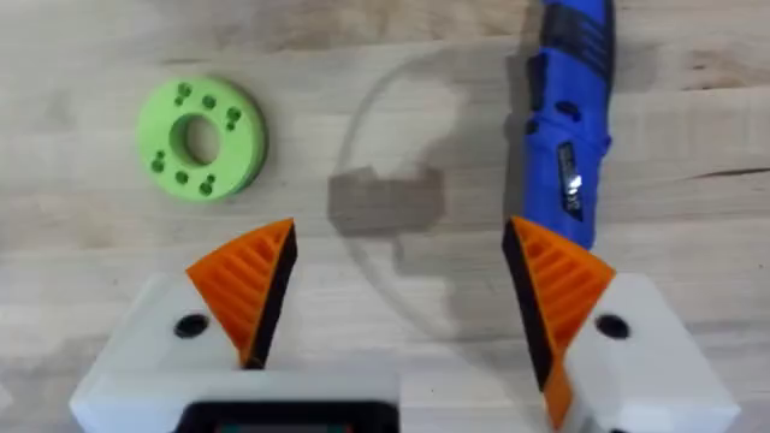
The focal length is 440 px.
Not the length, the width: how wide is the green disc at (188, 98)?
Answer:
3.6 inches
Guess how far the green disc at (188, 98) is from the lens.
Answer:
12.1 inches
